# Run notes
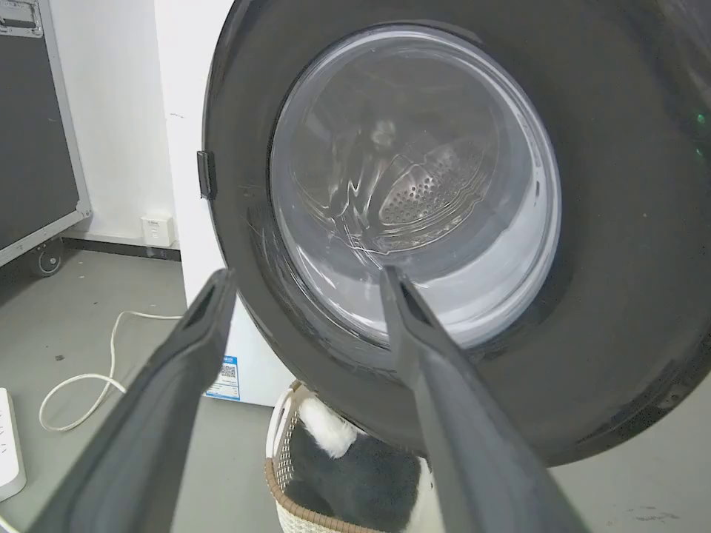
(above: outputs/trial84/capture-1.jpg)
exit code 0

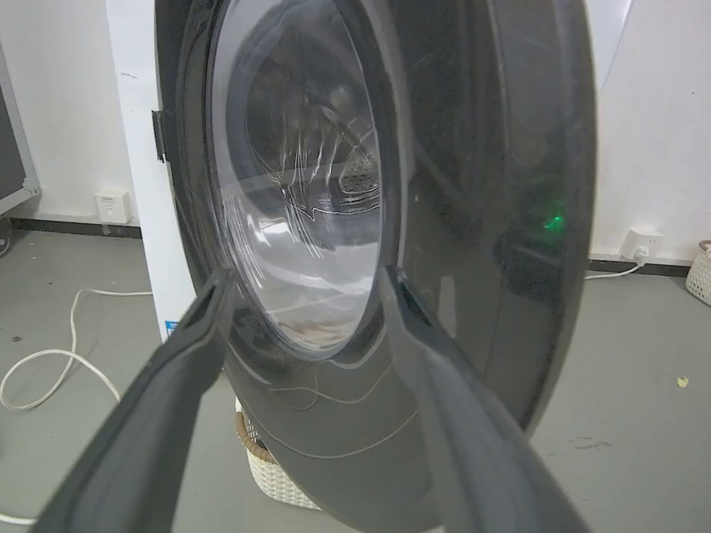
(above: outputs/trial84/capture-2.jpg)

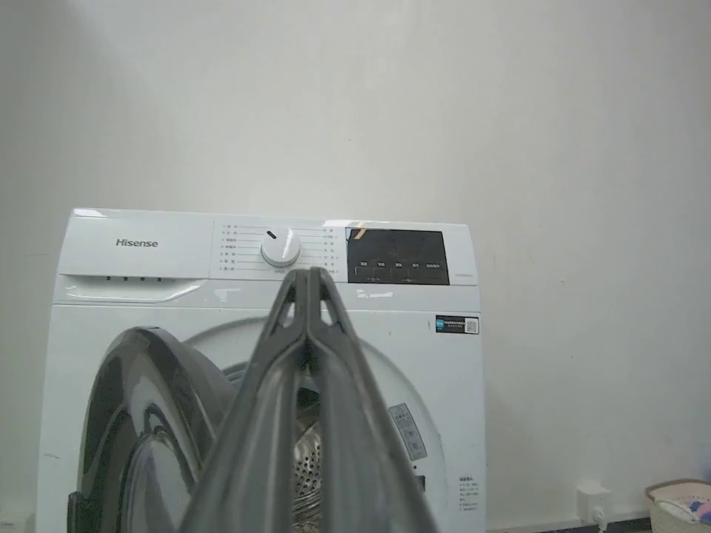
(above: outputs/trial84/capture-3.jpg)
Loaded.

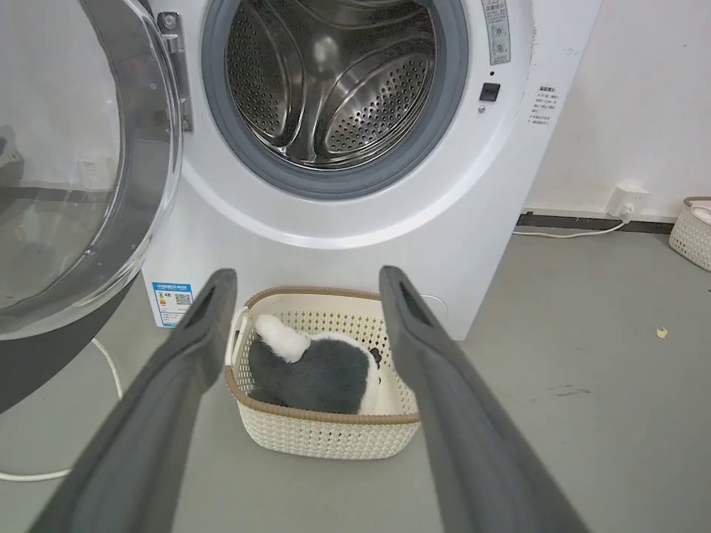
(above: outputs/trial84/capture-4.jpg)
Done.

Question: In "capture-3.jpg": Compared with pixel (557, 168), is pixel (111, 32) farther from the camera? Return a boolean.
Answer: False

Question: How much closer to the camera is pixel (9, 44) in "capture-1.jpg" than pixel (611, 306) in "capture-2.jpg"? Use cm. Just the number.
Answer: 36.5

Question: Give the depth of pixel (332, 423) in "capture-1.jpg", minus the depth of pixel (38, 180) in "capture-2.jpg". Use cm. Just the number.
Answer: -49.6

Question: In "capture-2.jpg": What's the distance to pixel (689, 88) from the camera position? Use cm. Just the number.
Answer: 98.0

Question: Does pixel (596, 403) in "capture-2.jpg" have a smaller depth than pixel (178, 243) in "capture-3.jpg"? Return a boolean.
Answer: False

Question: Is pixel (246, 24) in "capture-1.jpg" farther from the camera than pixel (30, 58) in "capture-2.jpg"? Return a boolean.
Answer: False

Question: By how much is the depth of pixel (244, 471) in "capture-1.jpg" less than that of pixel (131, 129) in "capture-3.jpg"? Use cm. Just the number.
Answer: 36.8

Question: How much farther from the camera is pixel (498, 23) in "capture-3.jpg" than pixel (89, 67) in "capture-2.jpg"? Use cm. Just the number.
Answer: 34.0

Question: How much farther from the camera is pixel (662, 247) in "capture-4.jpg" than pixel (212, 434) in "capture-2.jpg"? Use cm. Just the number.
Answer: 63.7

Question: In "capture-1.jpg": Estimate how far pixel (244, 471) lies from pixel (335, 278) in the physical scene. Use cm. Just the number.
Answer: 35.9

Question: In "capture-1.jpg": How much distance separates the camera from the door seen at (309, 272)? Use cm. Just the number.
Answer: 53.1

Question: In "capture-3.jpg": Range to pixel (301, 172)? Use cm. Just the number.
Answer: 104.9

